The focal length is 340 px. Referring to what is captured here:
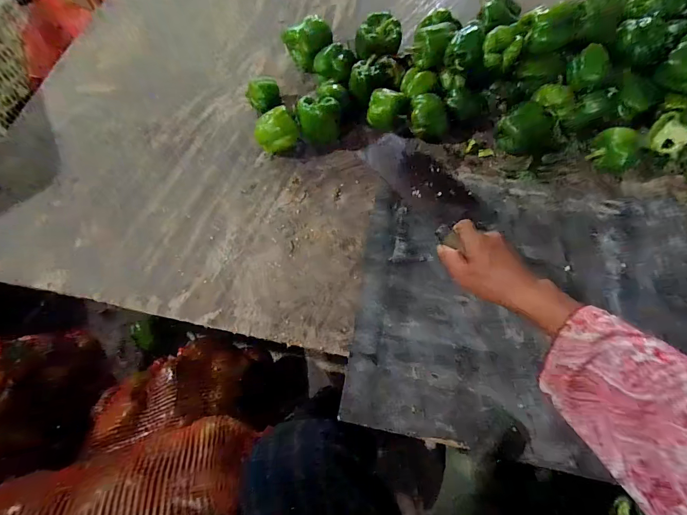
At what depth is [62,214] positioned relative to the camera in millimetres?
579

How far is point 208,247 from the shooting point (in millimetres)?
528

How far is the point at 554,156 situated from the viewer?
1.774ft

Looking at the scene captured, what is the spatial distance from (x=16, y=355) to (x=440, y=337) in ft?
2.492

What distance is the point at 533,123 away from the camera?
0.518 m

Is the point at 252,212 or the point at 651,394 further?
the point at 252,212

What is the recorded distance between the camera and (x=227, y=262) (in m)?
0.517

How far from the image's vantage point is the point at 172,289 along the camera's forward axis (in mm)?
508

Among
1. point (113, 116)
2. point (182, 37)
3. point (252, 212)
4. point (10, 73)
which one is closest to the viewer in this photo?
point (252, 212)

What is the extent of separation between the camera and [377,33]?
1.911ft

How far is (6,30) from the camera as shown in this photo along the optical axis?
40.27 inches

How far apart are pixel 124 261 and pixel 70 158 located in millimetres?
273

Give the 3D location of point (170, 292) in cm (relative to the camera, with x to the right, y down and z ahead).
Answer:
(-25.4, 5.1, 50.6)

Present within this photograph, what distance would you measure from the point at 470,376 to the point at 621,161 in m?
0.399

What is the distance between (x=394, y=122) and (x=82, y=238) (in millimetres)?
538

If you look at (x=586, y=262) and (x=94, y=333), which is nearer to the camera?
(x=586, y=262)

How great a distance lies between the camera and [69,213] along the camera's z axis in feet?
1.893

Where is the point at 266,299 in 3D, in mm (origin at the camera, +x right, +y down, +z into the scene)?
(-109, 59, 490)

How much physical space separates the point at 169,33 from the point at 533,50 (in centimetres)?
75.3

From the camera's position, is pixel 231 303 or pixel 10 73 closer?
pixel 231 303

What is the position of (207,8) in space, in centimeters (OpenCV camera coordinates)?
(-31.7, -58.2, 78.6)

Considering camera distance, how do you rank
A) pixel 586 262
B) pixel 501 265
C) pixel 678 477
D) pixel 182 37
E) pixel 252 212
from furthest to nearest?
pixel 182 37 > pixel 252 212 > pixel 586 262 > pixel 501 265 > pixel 678 477

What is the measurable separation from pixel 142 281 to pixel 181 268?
60mm
